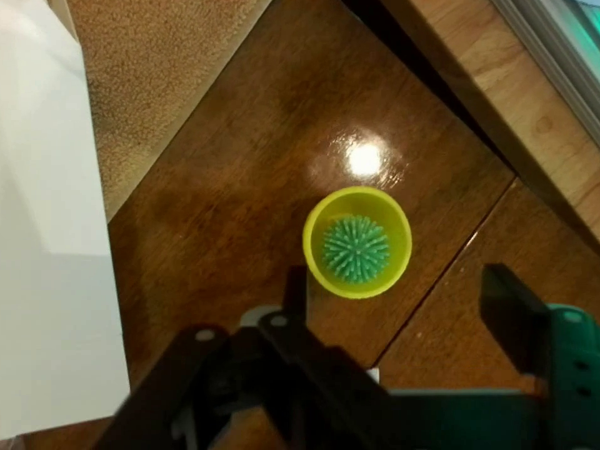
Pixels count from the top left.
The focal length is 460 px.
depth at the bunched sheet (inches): no bunched sheet in view
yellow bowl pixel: (x=403, y=245)
